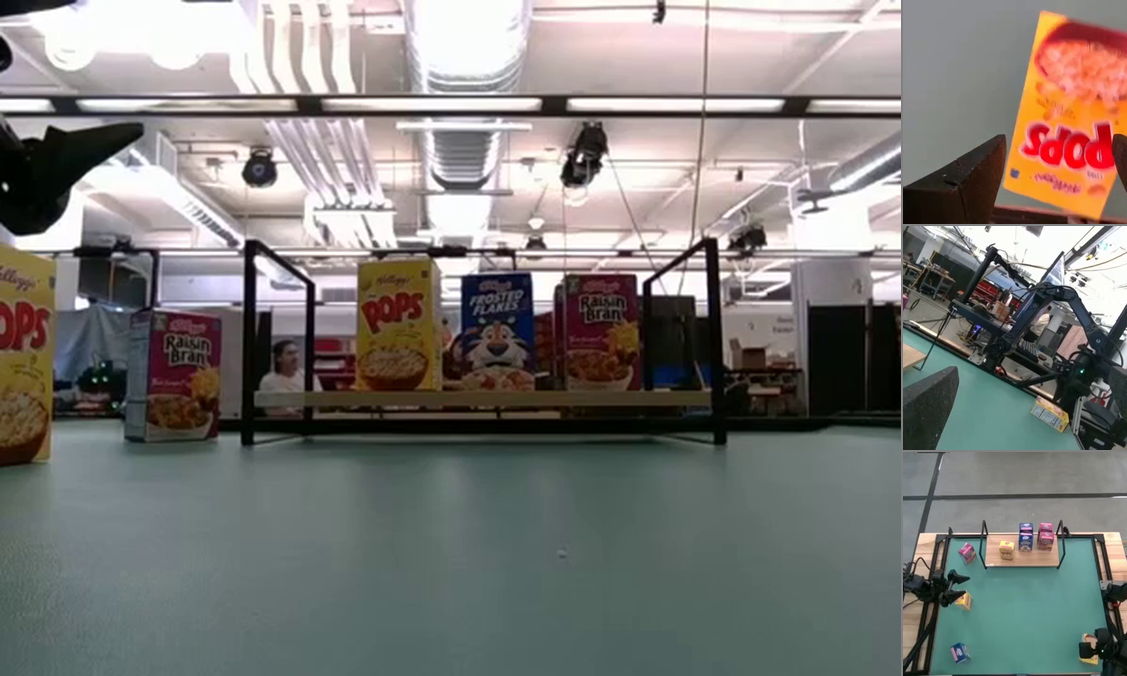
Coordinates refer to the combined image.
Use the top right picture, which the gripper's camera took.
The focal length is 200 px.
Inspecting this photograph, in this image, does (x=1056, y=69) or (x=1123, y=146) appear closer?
(x=1123, y=146)

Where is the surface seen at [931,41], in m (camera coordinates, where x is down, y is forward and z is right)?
(-0.071, 0.220, -0.083)

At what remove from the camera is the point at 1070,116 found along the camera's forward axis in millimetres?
124

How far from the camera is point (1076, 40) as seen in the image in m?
0.114

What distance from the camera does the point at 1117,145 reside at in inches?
3.66

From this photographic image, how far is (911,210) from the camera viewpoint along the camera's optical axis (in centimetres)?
4.4

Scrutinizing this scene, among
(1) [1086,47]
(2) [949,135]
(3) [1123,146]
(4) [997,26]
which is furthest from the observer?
(2) [949,135]

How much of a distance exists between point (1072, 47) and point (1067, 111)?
0.038 m

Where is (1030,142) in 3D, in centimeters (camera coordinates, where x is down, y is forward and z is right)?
(2.1, 13.7, 1.1)

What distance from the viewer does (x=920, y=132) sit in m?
0.267

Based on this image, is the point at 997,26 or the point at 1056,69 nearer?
the point at 1056,69

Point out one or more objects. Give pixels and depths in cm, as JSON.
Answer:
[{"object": "yellow box", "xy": [1086, 112], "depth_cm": 12.0}]

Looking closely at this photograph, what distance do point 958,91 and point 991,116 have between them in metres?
0.044

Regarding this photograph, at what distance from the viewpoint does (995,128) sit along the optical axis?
0.749 feet

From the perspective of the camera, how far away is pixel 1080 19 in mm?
163

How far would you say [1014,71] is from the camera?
0.655ft

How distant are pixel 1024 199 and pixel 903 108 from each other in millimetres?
182
